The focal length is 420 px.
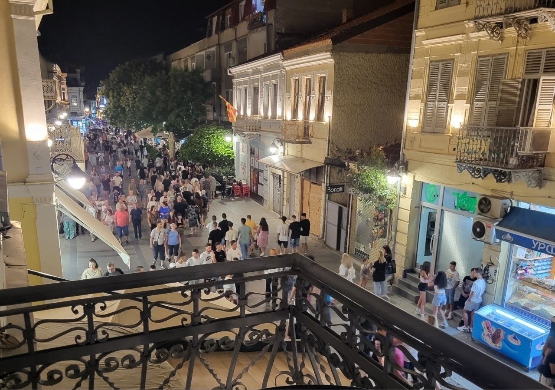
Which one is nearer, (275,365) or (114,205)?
(275,365)

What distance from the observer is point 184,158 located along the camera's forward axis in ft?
90.1

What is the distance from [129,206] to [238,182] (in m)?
9.46

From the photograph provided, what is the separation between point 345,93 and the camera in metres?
16.2

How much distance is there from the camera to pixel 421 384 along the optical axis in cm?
216

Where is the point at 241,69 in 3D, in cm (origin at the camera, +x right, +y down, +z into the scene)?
(-219, -758, 2520)

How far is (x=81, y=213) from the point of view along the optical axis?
11672 mm

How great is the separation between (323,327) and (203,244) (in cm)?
1349

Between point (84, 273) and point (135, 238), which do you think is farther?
point (135, 238)

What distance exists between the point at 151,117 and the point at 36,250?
25.8 m

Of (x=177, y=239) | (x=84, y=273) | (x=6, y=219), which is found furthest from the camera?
(x=177, y=239)

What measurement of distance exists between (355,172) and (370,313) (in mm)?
11461

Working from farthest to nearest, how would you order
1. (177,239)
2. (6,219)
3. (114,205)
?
(114,205) > (177,239) > (6,219)

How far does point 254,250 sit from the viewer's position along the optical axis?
15180mm

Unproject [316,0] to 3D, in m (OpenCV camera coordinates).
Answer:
(2.25, -11.13, 23.84)

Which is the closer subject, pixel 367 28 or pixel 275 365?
pixel 275 365

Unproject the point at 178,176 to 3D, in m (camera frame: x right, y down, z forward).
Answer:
(-5.23, -0.95, 21.97)

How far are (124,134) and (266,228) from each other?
147 ft

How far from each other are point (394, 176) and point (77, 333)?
987 centimetres

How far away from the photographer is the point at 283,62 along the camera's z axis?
1934 cm

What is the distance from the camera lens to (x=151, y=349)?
2.71 metres

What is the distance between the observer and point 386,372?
7.39 ft

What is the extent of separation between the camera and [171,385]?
13.5ft
